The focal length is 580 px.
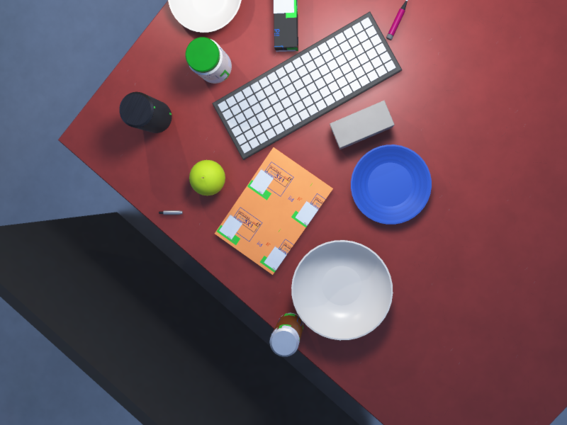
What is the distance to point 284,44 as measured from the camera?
112.0cm

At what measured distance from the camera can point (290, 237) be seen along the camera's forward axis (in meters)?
1.161

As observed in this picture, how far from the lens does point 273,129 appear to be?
115.0cm

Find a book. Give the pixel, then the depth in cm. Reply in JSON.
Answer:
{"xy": [273, 210], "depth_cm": 116.1}

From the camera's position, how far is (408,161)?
1.130 metres

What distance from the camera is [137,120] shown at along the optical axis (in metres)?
1.069

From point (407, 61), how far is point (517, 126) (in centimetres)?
24.7

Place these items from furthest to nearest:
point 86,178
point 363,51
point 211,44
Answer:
point 86,178
point 363,51
point 211,44

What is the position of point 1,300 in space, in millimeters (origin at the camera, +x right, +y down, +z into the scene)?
(-995, 311, 2040)

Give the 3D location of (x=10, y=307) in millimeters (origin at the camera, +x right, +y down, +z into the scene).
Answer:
(-961, 333, 2038)

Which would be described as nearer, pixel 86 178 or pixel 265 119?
pixel 265 119

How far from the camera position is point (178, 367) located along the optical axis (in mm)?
1349

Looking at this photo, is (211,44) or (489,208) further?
(489,208)

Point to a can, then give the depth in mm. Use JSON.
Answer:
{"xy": [144, 112], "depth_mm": 1067}

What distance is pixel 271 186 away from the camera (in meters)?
1.160

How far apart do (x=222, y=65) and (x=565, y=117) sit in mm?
663

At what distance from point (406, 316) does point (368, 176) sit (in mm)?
290

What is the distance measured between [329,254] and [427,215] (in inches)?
8.17

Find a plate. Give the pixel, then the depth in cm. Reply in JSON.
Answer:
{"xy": [390, 184], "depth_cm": 114.4}

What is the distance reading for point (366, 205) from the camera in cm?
113.9
